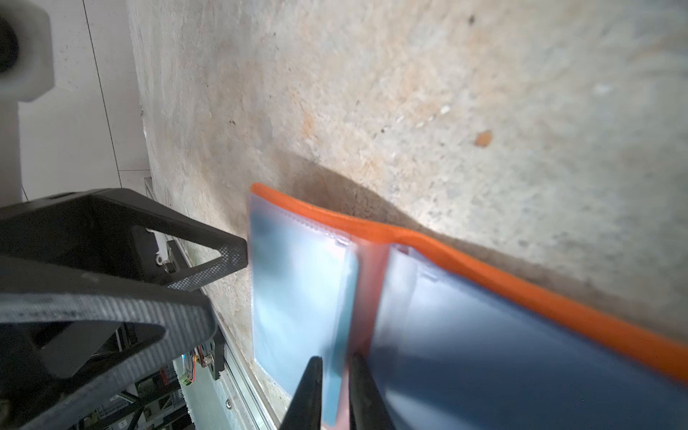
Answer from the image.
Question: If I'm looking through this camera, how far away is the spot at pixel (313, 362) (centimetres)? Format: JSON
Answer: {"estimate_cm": 8.4}

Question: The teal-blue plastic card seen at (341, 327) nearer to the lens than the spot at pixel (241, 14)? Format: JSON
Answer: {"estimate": true}

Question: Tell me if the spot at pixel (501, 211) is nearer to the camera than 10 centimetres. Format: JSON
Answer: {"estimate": true}

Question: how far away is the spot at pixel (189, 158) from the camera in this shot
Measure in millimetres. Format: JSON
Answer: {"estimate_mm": 239}

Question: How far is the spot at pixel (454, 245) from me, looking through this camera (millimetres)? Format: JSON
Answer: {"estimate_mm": 66}

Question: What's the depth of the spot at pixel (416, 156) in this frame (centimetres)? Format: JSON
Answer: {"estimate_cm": 7.0}

